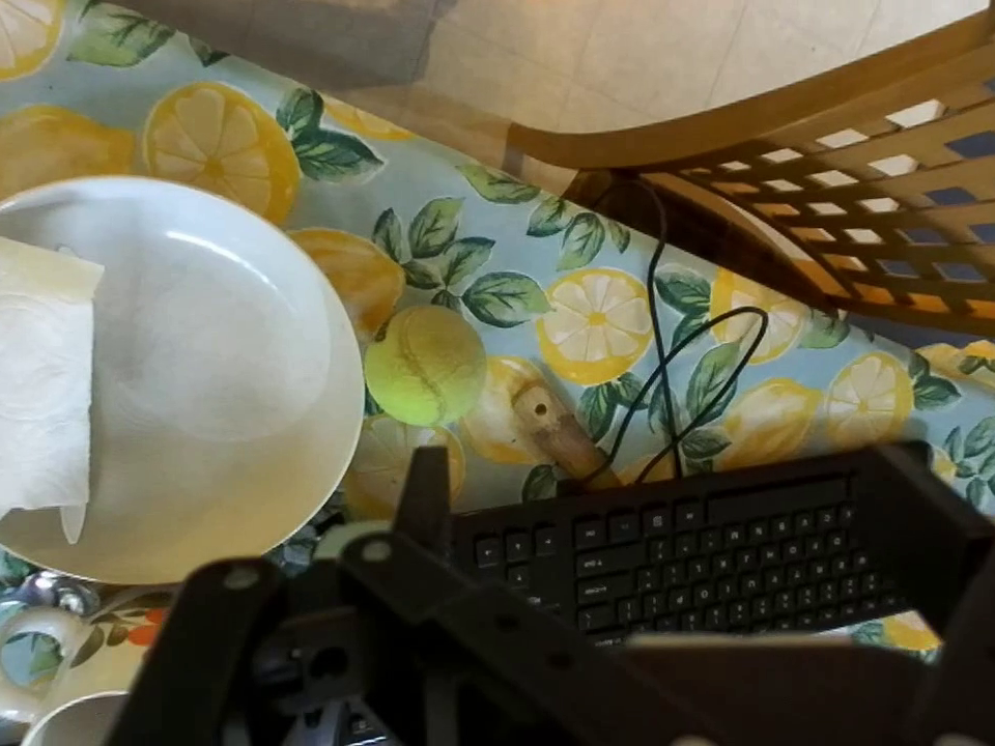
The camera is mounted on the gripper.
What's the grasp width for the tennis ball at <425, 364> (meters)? About 0.072 meters, judging by the image.
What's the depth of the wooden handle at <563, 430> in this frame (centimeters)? Roughly 48.5 centimeters.
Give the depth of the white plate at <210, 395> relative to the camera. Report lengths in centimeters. 42.0 centimeters, roughly.
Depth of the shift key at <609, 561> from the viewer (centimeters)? Looks like 48.8 centimeters.
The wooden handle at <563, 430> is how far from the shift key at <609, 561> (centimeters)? Roughly 8.9 centimeters in a straight line.
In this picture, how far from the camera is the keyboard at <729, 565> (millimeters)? Roughly 518 millimeters from the viewpoint.
